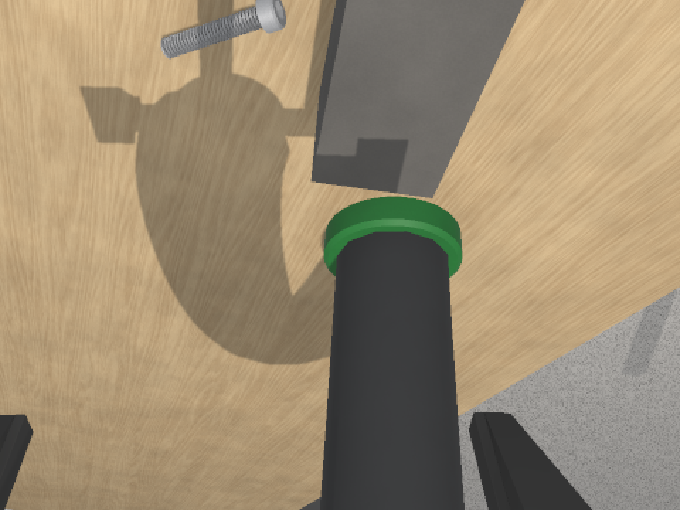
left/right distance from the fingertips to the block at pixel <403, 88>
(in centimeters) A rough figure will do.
About 5 centimeters to the right.
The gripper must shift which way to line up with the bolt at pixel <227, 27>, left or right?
Left, no doubt.
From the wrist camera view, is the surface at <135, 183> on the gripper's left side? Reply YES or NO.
YES
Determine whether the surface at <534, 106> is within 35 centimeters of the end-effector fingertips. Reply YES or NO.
YES
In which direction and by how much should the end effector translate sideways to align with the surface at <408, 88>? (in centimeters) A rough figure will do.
I'd say 5 centimeters to the right.
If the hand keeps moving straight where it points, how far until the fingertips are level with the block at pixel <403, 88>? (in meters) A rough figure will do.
Approx. 0.14 meters.
